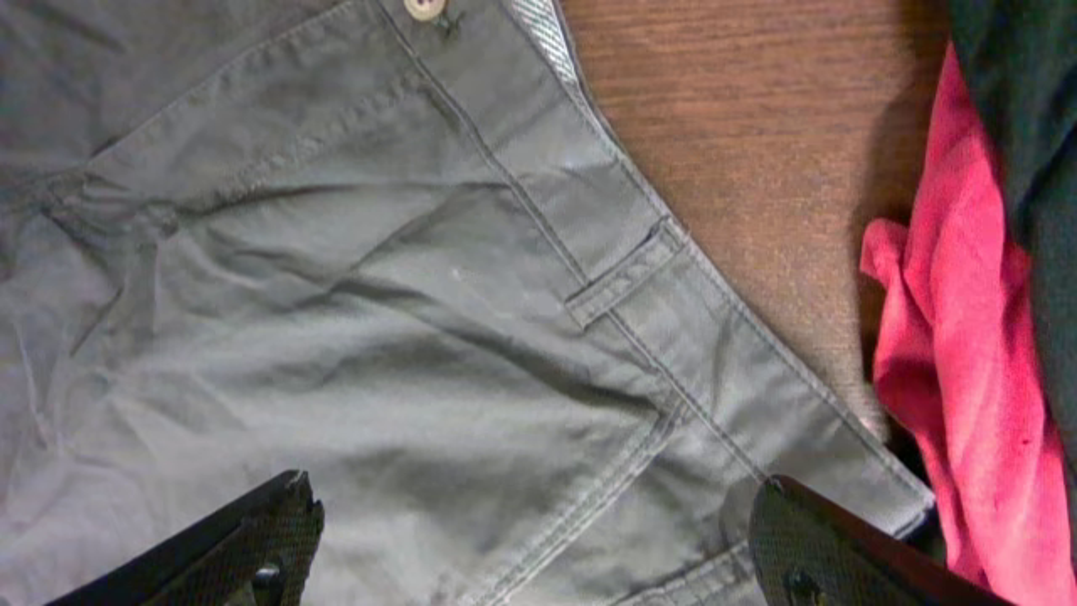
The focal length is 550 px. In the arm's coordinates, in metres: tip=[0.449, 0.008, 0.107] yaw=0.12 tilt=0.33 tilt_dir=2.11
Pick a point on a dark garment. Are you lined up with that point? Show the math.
Dark garment: pixel (1015, 36)
Where the gripper would land: (577, 355)
Error right in the image ≈ 0.122 m
Error up in the image ≈ 0.101 m
Image right, in the arm's axes = (cos(yaw), sin(yaw)) = (cos(0.12), sin(0.12)) = (0.993, 0.120)
Image up, in the arm's axes = (-sin(yaw), cos(yaw)) = (-0.120, 0.993)
Move = error right · image right + error up · image up = 0.122 · (0.993, 0.120) + 0.101 · (-0.120, 0.993) = (0.109, 0.115) m
Target = tip + move = (0.449, 0.008) + (0.109, 0.115) = (0.558, 0.123) m
Length of the move = √(0.109² + 0.115²) = 0.158 m
Lined up (within 0.02 m)? 0.158 ≥ 0.02, so no
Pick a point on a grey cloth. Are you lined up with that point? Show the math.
Grey cloth: pixel (360, 280)
Where the gripper would land: (577, 355)
Error right in the image ≈ -0.085 m
Error up in the image ≈ 0.026 m
Image right, in the arm's axes = (cos(yaw), sin(yaw)) = (cos(0.12), sin(0.12)) = (0.993, 0.120)
Image up, in the arm's axes = (-sin(yaw), cos(yaw)) = (-0.120, 0.993)
Move = error right · image right + error up · image up = -0.085 · (0.993, 0.120) + 0.026 · (-0.120, 0.993) = (-0.088, 0.016) m
Target = tip + move = (0.449, 0.008) + (-0.088, 0.016) = (0.361, 0.024) m
Length of the move = √((-0.088)² + 0.016²) = 0.089 m
Lined up (within 0.02 m)? 0.089 ≥ 0.02, so no
